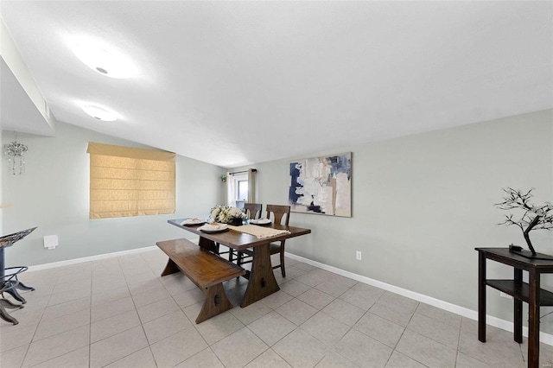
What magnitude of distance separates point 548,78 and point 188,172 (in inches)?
207

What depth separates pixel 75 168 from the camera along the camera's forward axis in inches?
136

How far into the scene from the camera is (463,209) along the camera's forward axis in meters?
1.91

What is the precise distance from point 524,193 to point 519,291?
81 cm

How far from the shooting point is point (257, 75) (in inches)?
66.0

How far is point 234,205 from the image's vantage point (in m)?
5.20

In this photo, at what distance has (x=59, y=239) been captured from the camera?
3.29 metres

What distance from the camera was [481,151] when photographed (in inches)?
72.1

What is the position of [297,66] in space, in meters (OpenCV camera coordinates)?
(0.16, -0.91, 1.52)

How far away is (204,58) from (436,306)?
3.24 meters

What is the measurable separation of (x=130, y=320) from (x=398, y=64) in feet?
10.4

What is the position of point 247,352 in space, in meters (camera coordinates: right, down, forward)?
(-0.22, 1.29, 1.49)

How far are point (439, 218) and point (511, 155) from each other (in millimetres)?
780

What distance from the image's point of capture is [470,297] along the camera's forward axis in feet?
6.12

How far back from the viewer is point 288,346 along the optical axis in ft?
5.08

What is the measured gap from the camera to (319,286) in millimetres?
2537

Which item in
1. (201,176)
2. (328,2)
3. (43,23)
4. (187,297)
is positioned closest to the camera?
(328,2)

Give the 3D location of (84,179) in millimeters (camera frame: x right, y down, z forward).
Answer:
(-3488, -86, 3551)

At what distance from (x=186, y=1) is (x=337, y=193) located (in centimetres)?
254

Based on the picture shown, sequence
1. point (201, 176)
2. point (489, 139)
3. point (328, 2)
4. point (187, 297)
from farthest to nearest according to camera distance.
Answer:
point (201, 176)
point (187, 297)
point (489, 139)
point (328, 2)

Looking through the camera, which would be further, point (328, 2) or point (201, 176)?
point (201, 176)

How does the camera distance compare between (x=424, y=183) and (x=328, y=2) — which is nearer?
(x=328, y=2)

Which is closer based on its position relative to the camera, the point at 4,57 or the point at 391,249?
the point at 4,57
